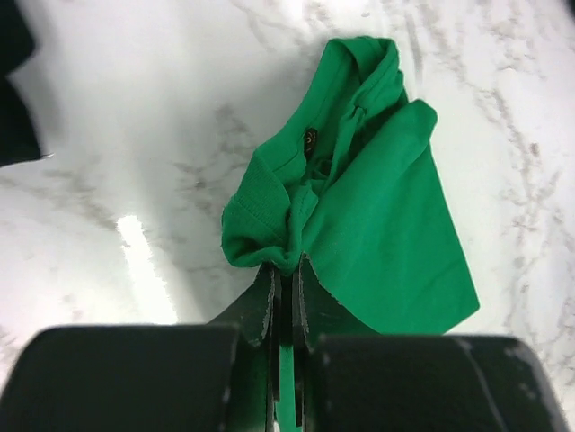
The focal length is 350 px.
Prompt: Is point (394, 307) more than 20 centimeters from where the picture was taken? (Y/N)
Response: Y.

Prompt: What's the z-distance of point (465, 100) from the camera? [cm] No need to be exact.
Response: 29 centimeters.

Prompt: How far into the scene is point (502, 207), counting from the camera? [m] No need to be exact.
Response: 0.32 meters.

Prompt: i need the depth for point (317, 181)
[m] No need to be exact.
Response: 0.22 meters.

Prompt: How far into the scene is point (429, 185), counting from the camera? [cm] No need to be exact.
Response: 28 centimeters.

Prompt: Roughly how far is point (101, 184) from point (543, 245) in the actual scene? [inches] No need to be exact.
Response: 15 inches.

